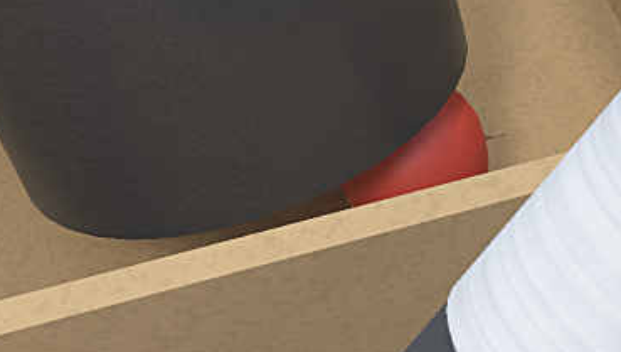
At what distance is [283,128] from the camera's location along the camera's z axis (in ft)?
1.705

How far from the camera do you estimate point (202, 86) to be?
50.5 centimetres

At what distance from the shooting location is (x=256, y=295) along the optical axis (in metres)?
0.432

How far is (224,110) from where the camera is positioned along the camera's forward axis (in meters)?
0.511

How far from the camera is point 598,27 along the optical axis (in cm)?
68.6

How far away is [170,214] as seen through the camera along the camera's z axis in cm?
53.7
